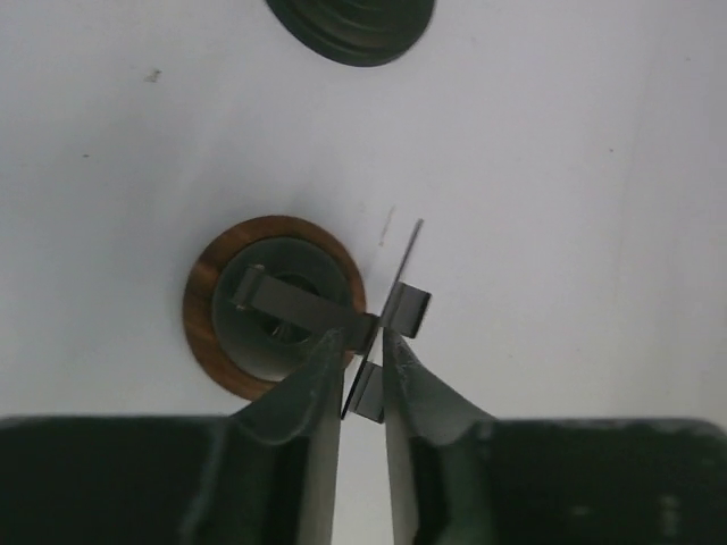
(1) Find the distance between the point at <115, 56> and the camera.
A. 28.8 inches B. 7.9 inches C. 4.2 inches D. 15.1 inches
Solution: B
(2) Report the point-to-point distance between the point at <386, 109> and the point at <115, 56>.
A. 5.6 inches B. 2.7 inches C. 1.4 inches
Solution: A
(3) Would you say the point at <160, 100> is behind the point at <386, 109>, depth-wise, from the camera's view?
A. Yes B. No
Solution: B
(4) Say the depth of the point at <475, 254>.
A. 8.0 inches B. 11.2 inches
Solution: B
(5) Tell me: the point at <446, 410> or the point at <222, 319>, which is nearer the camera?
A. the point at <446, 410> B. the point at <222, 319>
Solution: A
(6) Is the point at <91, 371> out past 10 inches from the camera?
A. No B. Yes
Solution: A
